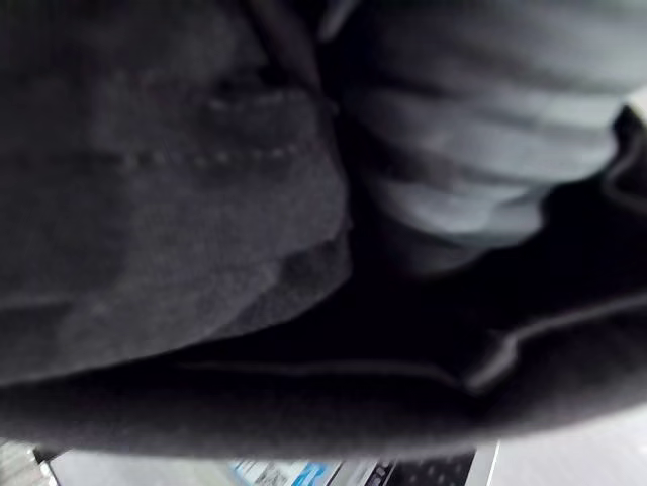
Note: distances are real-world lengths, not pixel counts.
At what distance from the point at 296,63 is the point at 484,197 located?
0.05 m

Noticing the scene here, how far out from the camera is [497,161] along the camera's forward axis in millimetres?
70

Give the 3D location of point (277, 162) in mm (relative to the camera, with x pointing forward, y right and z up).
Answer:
(64, -12, 19)

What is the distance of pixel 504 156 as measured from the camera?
70 millimetres

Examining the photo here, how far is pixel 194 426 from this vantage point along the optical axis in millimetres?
62

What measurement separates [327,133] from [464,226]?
39mm

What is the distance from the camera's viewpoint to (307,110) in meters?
0.06

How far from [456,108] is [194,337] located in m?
0.07

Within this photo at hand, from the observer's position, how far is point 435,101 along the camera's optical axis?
6.6cm

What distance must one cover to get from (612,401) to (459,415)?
0.03 m

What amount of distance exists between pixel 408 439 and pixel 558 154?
7.4 cm

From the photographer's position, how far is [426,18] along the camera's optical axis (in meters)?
0.06

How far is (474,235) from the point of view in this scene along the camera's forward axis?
2.97 inches

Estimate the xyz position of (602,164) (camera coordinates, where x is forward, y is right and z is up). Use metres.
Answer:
(0.073, 0.064, 0.021)

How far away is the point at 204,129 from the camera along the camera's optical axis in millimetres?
61

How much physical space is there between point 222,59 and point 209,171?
21mm

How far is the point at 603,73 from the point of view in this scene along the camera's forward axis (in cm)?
6.1

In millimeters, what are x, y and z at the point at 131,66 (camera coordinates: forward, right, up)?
(53, -35, 32)
